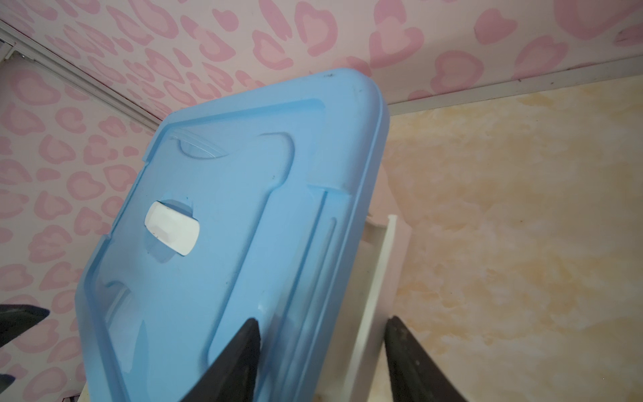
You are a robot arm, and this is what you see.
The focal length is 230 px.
The scene depth at the spot at pixel (x=307, y=42) is 31 cm.
The distance from the camera to the spot at pixel (x=293, y=354) is 8 cm.
Relative to the camera, the spot at pixel (x=584, y=158) sits at a depth of 19 cm.
By my estimate, the spot at pixel (x=256, y=324) is 9 cm from the camera.
The nearer to the camera, of the spot at pixel (x=191, y=322) and the spot at pixel (x=509, y=332), is the spot at pixel (x=191, y=322).
The vector from the spot at pixel (x=509, y=332) to the spot at pixel (x=293, y=354) has a length of 20 cm.
In this image, the depth of the spot at pixel (x=188, y=165) is roughly 21 cm.
